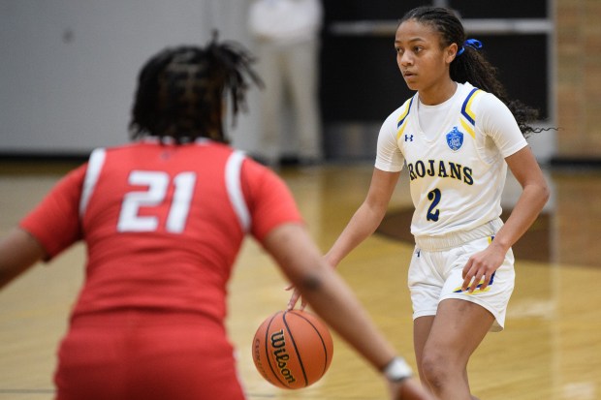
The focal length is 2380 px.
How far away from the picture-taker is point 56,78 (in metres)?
33.7

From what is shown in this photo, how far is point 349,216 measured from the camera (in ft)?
74.1

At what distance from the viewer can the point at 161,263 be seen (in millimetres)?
5152

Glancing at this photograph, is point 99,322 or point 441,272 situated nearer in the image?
point 99,322

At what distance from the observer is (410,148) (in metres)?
8.64

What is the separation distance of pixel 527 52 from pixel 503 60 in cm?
33

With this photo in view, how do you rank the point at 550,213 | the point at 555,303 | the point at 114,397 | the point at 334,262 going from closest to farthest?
1. the point at 114,397
2. the point at 334,262
3. the point at 555,303
4. the point at 550,213

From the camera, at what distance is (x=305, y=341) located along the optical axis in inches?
346

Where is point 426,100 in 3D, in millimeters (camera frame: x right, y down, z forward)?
(457, -364, 8664)

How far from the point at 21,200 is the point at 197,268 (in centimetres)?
2020

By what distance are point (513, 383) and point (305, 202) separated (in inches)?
515

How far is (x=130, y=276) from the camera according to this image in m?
5.14

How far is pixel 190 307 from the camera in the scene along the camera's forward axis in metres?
5.12

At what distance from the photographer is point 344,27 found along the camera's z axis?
3180cm

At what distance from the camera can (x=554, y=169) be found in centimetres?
3017

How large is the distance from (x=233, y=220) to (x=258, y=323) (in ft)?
28.7

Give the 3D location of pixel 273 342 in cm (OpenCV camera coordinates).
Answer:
(-10, 53, 881)

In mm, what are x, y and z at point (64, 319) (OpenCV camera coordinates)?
(-1432, 723, 14422)

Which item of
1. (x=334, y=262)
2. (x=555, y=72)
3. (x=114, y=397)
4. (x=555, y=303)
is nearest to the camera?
(x=114, y=397)

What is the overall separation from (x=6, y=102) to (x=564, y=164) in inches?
334

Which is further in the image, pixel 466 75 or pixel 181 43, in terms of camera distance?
pixel 181 43

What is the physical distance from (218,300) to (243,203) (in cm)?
22

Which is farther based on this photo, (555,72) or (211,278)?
(555,72)
